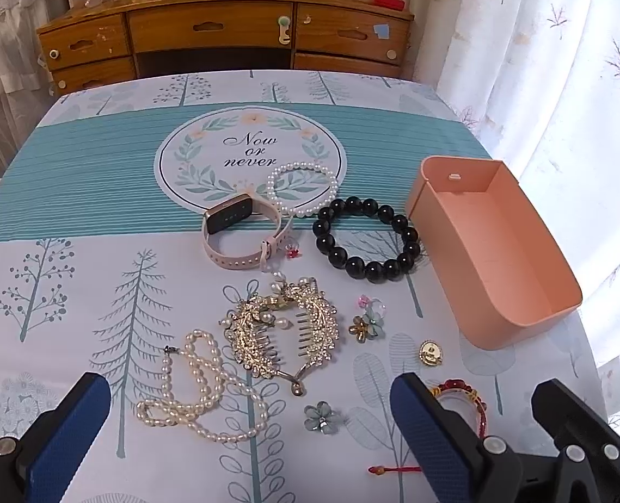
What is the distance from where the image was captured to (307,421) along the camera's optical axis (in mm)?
191

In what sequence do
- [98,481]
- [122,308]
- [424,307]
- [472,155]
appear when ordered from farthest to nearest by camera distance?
[472,155]
[424,307]
[122,308]
[98,481]

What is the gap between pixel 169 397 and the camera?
7.23 inches

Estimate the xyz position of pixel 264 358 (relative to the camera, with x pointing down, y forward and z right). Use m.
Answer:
(0.071, 0.211, -0.029)

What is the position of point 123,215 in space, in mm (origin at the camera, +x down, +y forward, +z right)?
(-36, 272, -169)

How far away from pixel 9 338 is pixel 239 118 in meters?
0.349

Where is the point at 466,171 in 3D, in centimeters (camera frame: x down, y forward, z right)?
(-8.6, 32.4, 17.0)

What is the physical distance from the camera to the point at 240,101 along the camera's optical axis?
0.417 m

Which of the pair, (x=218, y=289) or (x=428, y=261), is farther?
(x=428, y=261)

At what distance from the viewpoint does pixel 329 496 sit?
0.535 feet

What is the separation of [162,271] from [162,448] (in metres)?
0.135

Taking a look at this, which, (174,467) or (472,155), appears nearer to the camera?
(174,467)

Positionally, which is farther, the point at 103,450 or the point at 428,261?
the point at 428,261

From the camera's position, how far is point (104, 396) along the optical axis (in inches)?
3.46

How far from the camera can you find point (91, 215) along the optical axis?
0.268 meters

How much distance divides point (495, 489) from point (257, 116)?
1.379 feet

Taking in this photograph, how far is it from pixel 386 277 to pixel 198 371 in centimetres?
16.0

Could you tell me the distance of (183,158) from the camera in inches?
12.94

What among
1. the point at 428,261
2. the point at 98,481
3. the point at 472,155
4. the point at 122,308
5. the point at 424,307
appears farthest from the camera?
the point at 472,155

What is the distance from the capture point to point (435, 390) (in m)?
0.209

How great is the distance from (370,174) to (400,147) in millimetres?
79

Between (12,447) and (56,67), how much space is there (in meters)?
1.253

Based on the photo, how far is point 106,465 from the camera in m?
0.149
